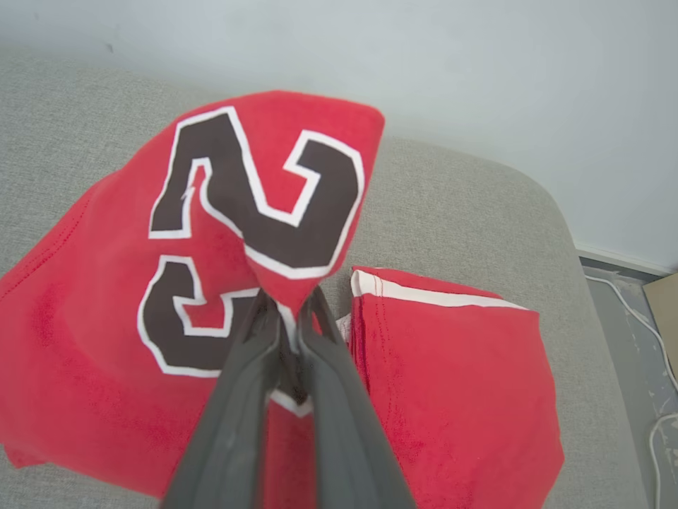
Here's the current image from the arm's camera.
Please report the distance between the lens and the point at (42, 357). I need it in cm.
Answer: 15.5 cm
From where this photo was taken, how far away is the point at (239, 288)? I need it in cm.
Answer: 9.7 cm
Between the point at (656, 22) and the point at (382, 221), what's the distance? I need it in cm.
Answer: 42.0 cm
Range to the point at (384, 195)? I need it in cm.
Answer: 32.8 cm
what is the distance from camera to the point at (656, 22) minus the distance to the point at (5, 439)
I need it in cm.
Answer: 26.2 cm
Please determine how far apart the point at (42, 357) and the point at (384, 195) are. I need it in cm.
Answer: 27.7 cm
